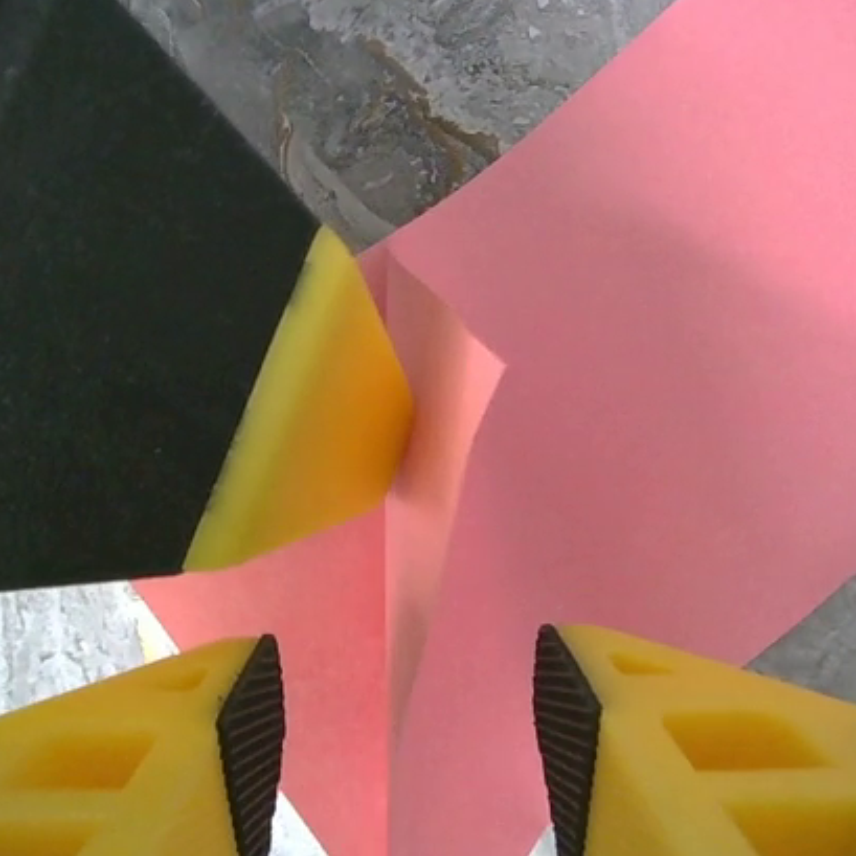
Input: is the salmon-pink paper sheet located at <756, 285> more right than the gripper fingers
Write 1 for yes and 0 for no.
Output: 1
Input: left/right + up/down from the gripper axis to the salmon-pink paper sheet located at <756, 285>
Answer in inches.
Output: Right 2.4 inches, up 0.9 inches.
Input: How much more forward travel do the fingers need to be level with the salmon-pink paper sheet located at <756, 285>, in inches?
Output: 2.5 inches.
